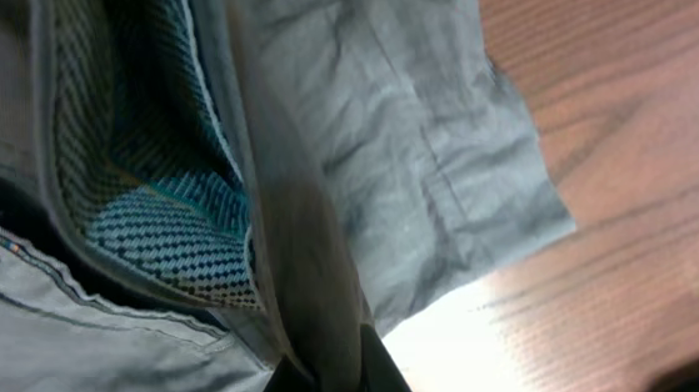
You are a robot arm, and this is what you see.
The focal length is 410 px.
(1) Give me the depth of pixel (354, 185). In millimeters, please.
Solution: Approx. 200 mm
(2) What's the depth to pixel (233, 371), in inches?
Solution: Approx. 8.5 in
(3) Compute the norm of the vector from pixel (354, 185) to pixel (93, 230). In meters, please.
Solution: Approx. 0.120 m
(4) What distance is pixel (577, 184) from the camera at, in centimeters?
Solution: Approx. 22.0 cm
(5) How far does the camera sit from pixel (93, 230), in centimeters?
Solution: Approx. 17.4 cm
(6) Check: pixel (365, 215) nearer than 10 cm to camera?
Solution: No
